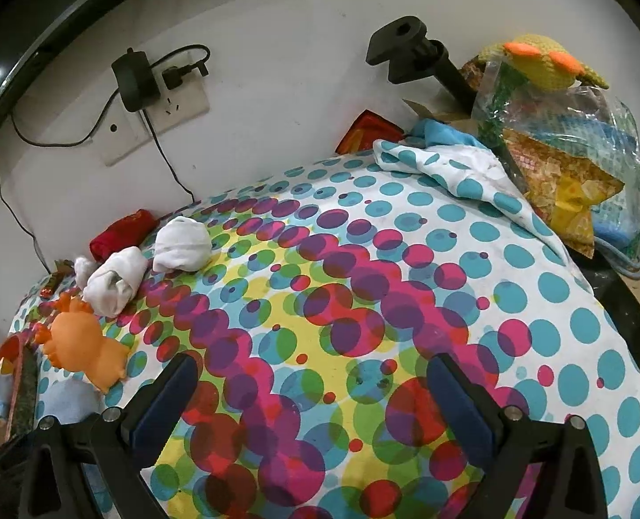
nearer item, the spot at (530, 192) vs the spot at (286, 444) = spot at (286, 444)
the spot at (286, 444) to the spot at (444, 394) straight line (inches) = 3
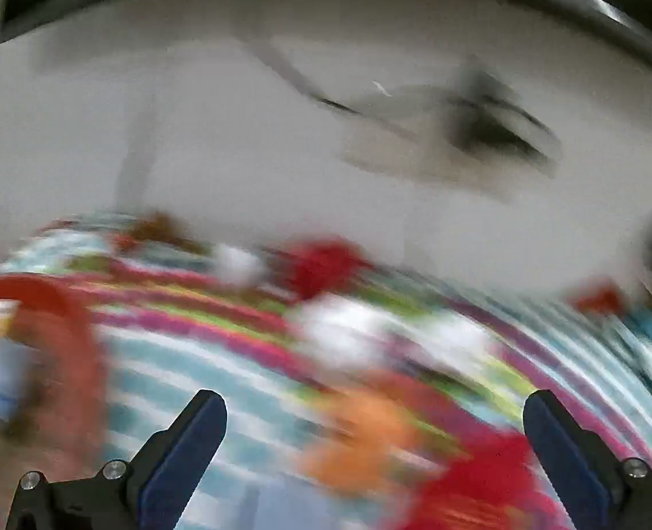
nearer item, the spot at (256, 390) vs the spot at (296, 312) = spot at (256, 390)
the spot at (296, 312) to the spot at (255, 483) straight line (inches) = 7
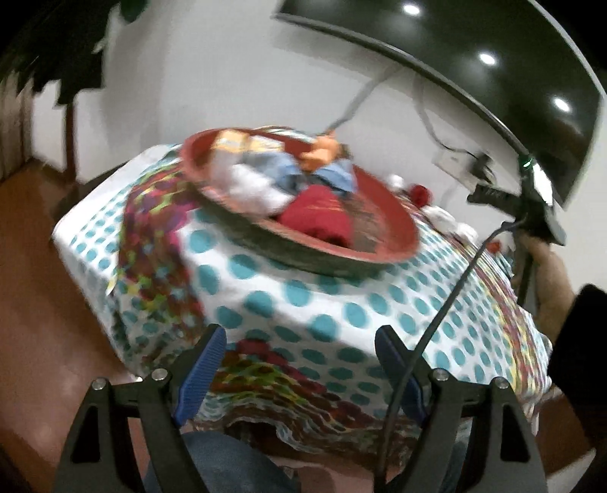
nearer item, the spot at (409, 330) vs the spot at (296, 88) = spot at (409, 330)
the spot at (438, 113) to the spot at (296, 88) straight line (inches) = 15
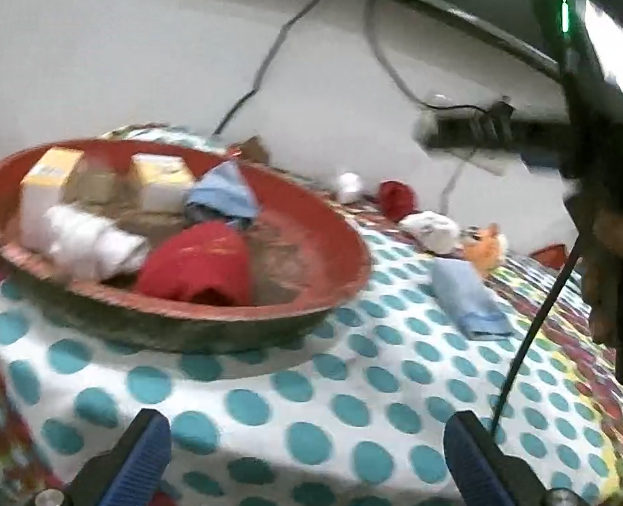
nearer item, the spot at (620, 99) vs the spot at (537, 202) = spot at (620, 99)
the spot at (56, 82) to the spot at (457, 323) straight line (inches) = 28
